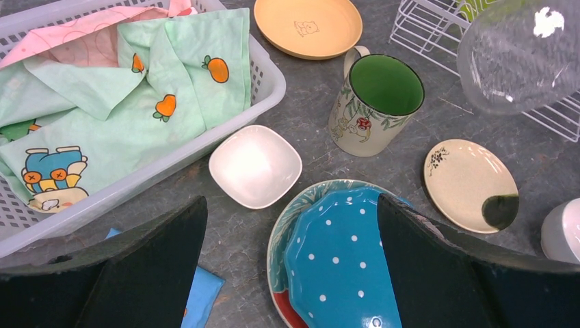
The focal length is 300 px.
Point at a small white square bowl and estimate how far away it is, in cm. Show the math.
Position in the image: (254, 160)
Opposite edges: (227, 193), (283, 138)
Span in pixels = sqrt((283 - 227)^2 + (193 - 138)^2) = 78 px
Actual span: about 10.1 cm
Depth = focal length * actual span / span in pixels = 300 * 10.1 / 78 = 38.8 cm
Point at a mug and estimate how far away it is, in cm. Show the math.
Position in the image: (381, 95)
Opposite edges: (363, 157), (390, 56)
Span in pixels = sqrt((390 - 363)^2 + (157 - 56)^2) = 105 px
Actual span: about 14.4 cm
Depth = focal length * actual span / span in pixels = 300 * 14.4 / 105 = 41.1 cm
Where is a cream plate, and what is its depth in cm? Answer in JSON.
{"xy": [470, 184], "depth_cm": 45.5}
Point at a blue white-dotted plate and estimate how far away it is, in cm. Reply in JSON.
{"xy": [341, 288], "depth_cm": 33.7}
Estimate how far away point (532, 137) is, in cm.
52.3
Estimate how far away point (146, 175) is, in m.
0.286
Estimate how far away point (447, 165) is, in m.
0.464
